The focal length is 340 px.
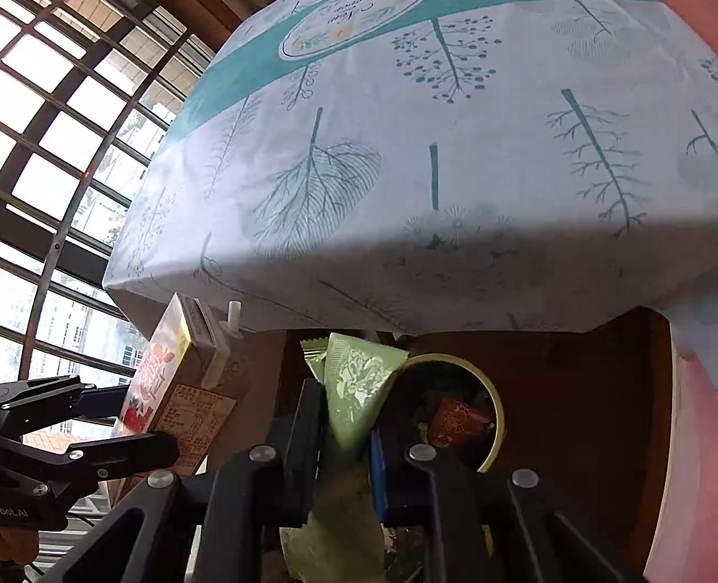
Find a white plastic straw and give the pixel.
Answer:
[235,315]

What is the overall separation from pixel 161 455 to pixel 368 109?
232 mm

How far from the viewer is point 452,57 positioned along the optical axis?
0.178 m

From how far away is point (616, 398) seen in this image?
20.86 inches

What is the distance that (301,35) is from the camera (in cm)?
31.4

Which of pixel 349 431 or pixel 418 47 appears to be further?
pixel 418 47

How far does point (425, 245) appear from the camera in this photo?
0.147m

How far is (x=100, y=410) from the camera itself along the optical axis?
0.535 feet

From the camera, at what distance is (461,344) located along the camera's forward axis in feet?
2.464

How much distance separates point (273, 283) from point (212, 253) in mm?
50

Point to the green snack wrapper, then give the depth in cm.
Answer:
[352, 392], 9.8 cm

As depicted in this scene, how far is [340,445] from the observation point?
3.62 inches

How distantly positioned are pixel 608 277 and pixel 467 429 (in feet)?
1.659

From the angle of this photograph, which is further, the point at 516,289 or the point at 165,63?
the point at 165,63

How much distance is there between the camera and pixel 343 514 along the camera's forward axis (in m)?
0.085

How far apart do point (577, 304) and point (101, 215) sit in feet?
2.566

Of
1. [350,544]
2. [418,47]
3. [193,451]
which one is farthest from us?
[418,47]

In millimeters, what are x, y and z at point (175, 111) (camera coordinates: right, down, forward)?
(-475, -478, 698)

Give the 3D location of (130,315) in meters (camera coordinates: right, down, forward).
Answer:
(-0.313, 0.031, 0.387)
